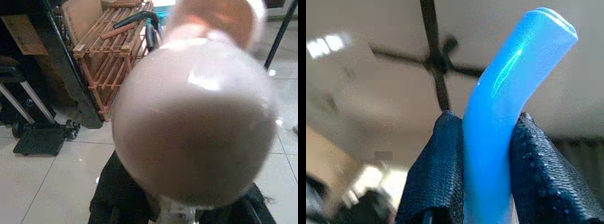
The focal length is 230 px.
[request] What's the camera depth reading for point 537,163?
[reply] 0.063 m
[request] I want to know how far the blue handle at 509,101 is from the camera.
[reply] 0.080 m
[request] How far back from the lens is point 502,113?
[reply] 0.079 m
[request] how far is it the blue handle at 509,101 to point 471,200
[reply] 0.038 m
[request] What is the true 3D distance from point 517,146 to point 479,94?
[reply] 0.023 m
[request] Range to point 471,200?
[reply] 0.081 m
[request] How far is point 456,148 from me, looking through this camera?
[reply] 0.073 m
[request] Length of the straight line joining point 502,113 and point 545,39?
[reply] 0.032 m
